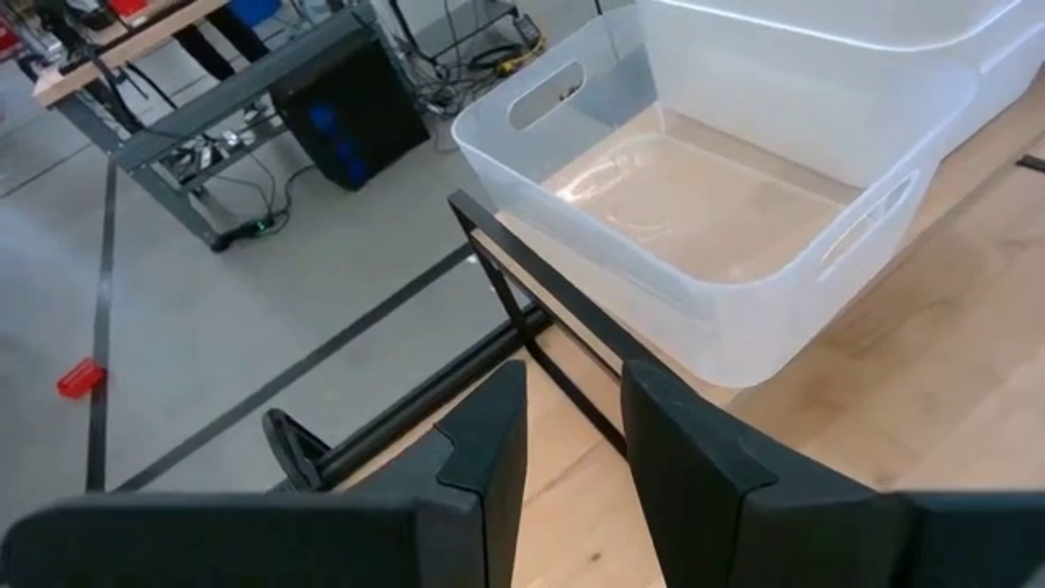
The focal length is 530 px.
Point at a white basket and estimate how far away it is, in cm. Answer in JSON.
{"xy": [720, 231], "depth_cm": 28.7}
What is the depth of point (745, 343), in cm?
20.0
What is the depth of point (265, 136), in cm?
247.3
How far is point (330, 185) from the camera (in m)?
2.506
